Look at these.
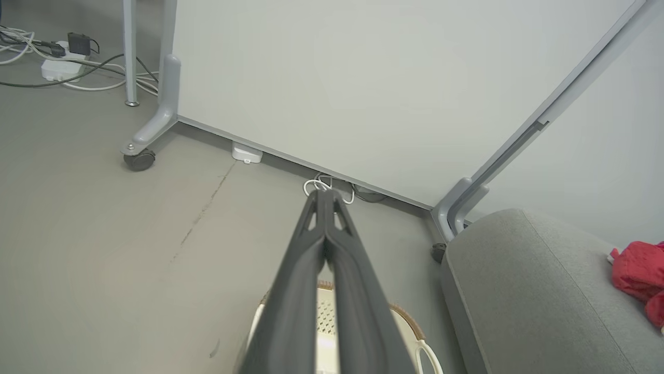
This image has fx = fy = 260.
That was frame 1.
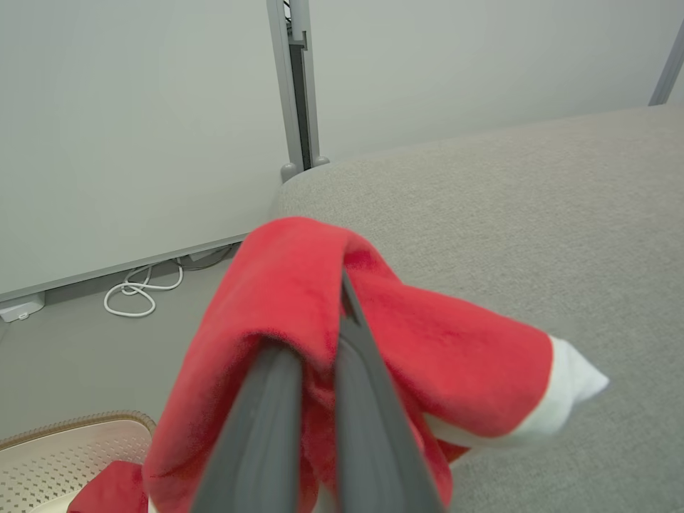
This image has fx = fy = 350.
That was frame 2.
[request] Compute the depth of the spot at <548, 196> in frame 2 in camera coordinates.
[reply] approx. 38.2 centimetres
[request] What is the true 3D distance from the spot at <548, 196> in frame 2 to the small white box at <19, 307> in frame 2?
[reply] approx. 109.2 centimetres
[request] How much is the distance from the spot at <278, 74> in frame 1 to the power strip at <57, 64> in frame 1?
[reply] approx. 76.4 centimetres
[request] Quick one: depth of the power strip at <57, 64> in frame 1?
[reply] approx. 77.0 centimetres
